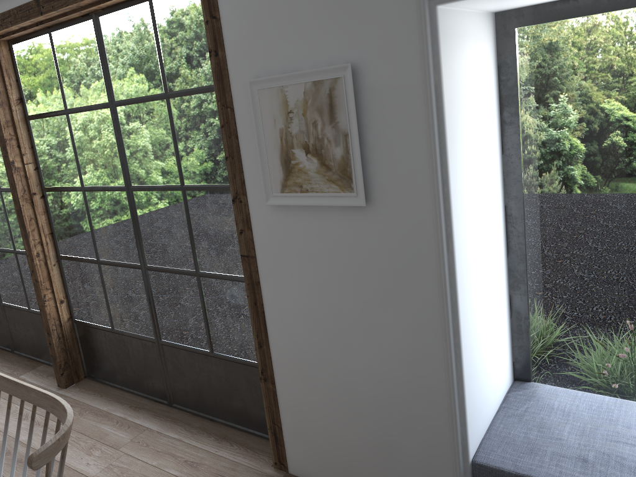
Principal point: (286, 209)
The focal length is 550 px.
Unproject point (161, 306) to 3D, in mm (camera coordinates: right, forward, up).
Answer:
(-668, 2937, -521)

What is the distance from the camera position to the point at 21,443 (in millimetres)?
2965

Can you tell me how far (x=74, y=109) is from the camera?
295 cm

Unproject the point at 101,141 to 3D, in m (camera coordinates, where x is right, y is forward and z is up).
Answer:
(-0.97, 2.89, 0.36)

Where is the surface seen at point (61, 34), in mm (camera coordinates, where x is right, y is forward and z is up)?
(-1175, 2864, 911)

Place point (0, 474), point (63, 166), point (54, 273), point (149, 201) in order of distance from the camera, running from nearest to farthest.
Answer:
point (0, 474) → point (149, 201) → point (63, 166) → point (54, 273)

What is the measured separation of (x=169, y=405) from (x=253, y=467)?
79cm

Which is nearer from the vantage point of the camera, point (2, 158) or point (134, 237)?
point (134, 237)

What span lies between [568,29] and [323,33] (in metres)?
0.87

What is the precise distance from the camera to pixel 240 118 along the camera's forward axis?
2.11 metres

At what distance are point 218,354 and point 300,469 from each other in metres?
0.68

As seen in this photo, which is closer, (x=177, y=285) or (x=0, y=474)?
(x=0, y=474)

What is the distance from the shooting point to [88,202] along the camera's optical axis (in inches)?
122

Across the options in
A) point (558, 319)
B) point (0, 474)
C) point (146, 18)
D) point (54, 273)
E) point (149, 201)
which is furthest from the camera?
point (54, 273)

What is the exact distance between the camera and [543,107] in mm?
2024

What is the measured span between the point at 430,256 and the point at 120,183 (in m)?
1.76

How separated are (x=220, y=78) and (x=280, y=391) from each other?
1.33m

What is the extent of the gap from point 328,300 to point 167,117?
1.16 meters

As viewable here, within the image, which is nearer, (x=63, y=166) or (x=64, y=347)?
(x=63, y=166)

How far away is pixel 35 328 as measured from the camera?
12.7ft

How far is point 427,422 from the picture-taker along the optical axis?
1946mm

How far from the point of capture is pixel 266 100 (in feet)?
6.52

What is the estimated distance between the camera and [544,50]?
1.98 meters
